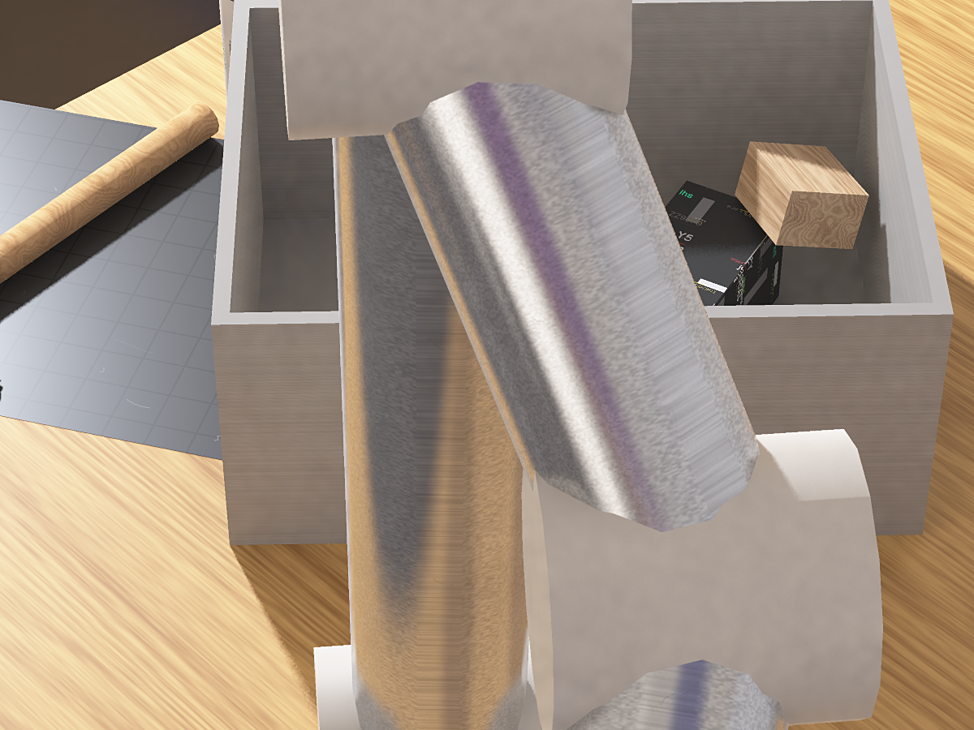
Operator: Compute the depth of the block at (801, 195) in camera coordinates. Report lengths in feet. Roughly is fine. Don't use digits.
Robot: Six feet
Operator: How far from the camera would you say the spot at pixel (2, 347) is (feet)? Roughly is fine. Don't use digits.
Robot: Six feet
Operator: how far is the block at (801, 195) from the spot at pixel (615, 45) in real life
Report lengths in feet. Roughly is fine. Don't use digits.
Robot: Three feet
Operator: Depth reading at the spot at pixel (799, 191) (feet)? Roughly is fine. Don't use digits.
Robot: Six feet
